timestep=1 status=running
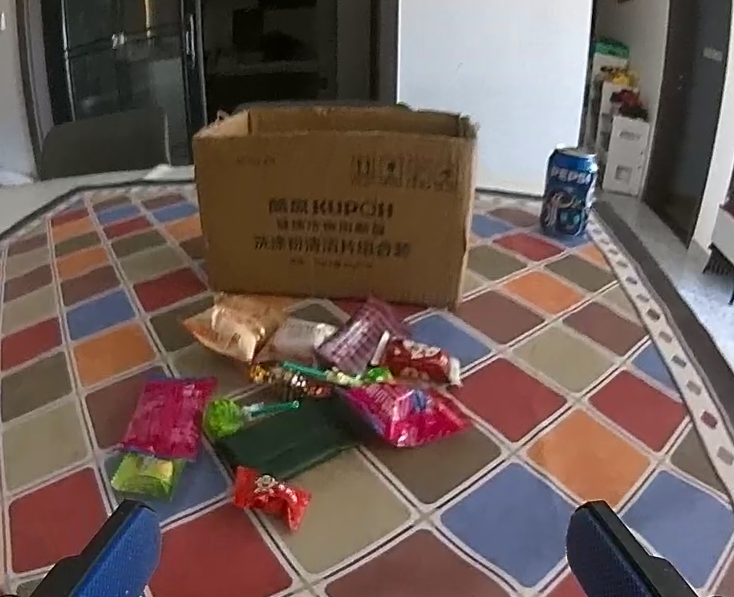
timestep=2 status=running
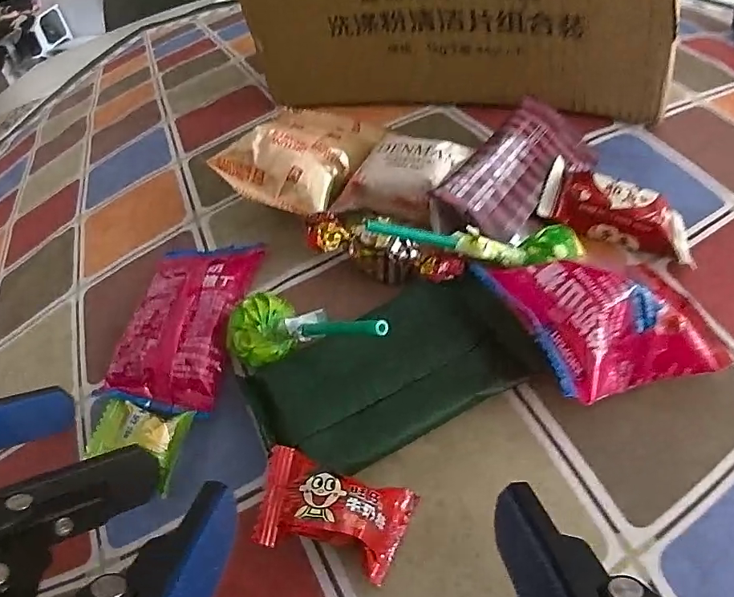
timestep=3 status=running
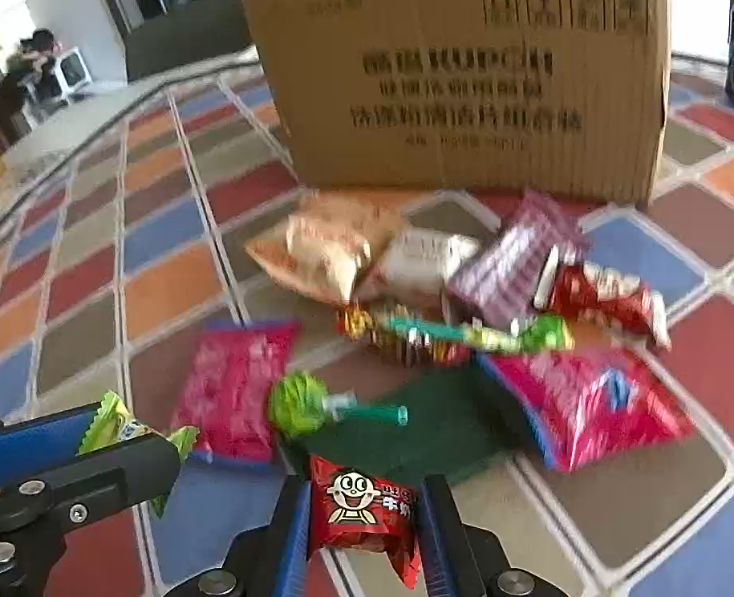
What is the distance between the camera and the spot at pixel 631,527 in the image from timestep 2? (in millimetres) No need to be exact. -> roughly 111 mm
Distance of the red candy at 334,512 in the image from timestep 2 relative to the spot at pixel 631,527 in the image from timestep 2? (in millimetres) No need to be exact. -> roughly 82 mm
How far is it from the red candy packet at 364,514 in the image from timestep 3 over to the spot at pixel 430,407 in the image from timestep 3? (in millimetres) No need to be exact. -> roughly 86 mm
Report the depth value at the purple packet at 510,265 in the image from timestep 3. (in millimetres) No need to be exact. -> roughly 215 mm
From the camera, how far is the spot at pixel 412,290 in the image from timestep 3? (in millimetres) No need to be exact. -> roughly 221 mm
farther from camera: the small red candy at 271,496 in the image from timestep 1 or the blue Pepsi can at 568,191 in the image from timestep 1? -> the blue Pepsi can
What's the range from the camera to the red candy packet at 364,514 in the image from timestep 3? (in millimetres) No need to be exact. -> roughly 101 mm
